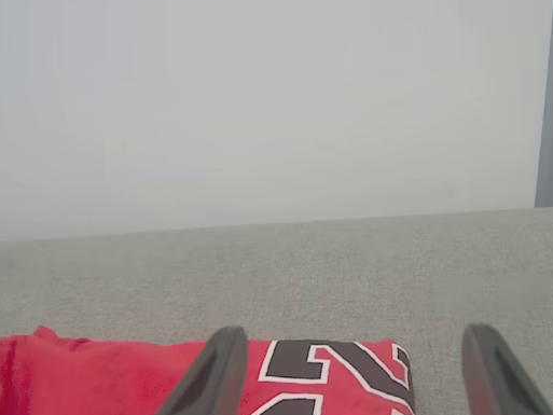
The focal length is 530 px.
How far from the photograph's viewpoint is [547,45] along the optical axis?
57.7 centimetres

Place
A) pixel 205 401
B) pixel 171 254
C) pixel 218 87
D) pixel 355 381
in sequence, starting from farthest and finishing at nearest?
pixel 218 87, pixel 171 254, pixel 355 381, pixel 205 401

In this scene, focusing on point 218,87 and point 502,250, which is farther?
point 218,87

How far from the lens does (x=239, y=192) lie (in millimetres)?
696

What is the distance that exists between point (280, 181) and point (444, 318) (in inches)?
15.43

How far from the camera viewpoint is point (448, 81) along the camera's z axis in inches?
23.89

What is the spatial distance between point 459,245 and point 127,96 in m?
0.440

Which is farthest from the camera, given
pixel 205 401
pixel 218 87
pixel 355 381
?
pixel 218 87

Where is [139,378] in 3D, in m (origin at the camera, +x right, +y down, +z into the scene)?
(-0.059, 0.074, 0.234)

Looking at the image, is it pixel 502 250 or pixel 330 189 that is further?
pixel 330 189

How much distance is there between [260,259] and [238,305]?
6.6 cm

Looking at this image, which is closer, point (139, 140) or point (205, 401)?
point (205, 401)

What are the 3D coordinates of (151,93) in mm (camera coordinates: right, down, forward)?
(-145, -134, 660)

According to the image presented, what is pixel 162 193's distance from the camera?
27.94 inches

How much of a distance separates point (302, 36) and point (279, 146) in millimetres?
131

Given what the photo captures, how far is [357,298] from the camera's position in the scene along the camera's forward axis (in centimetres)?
35.2

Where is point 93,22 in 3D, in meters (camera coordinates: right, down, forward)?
(-0.202, -0.206, 0.635)

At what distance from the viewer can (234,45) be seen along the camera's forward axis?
0.625 meters

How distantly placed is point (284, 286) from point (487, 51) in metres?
0.388

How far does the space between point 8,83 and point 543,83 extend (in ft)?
2.062

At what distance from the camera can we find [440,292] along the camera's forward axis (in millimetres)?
345

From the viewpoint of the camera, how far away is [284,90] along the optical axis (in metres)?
0.638

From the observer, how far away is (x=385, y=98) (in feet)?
2.051
